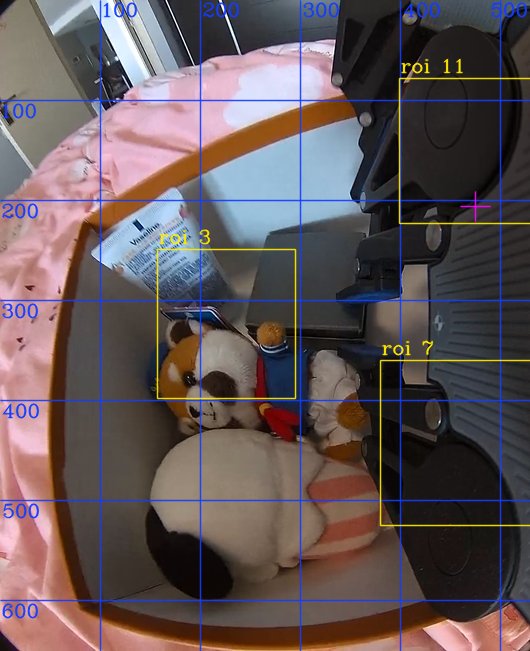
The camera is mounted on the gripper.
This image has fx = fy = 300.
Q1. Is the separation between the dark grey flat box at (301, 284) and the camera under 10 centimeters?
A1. No.

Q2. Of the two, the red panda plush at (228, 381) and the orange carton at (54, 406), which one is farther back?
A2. The red panda plush.

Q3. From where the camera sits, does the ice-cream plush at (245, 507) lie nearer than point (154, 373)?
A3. Yes.

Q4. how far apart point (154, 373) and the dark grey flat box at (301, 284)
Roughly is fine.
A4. 10 centimeters.

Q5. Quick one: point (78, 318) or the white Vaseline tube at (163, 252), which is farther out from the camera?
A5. The white Vaseline tube at (163, 252).

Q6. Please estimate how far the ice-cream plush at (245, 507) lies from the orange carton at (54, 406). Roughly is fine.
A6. 9 centimeters.

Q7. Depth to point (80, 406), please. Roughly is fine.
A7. 12 centimeters.

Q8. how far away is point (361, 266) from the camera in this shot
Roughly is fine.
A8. 10 centimeters.

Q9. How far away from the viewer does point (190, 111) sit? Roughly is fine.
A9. 26 centimeters.

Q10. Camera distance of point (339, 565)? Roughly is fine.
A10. 10 centimeters.

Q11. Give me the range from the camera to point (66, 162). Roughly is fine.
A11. 62 centimeters.

